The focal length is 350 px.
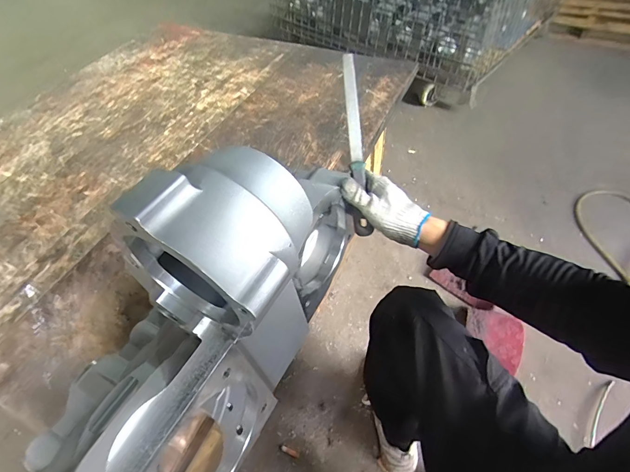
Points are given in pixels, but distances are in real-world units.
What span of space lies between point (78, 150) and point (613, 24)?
6.788ft

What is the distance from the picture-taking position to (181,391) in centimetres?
29.5

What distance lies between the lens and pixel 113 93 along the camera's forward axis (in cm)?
97.9

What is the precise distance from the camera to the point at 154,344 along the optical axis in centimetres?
38.1

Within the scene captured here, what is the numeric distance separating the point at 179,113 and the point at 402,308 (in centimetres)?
72.5

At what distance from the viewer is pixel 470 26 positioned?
1384 mm

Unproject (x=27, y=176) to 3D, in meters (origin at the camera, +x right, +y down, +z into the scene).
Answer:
(-0.627, -0.130, 0.771)

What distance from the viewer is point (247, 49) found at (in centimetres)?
112.6

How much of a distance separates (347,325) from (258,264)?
0.848m

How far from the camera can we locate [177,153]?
792 millimetres

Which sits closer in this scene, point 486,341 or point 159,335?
point 159,335

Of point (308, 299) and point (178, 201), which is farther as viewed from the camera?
point (308, 299)

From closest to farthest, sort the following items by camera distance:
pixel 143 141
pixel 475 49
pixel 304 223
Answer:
1. pixel 304 223
2. pixel 143 141
3. pixel 475 49

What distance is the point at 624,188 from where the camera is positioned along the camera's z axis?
120.4cm

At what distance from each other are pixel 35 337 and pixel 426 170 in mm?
1307

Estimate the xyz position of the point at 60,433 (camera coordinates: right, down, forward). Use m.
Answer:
(-0.247, 0.192, 0.344)

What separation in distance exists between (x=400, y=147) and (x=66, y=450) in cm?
147.1

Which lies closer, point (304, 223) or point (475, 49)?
point (304, 223)

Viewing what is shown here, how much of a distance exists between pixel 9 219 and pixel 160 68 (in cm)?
60.4

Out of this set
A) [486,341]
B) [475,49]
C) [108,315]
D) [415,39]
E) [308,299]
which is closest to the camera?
[308,299]

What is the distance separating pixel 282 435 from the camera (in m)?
0.878

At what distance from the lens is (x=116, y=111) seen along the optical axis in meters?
0.911

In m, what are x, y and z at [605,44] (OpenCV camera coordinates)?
(1.296, -0.856, 1.575)
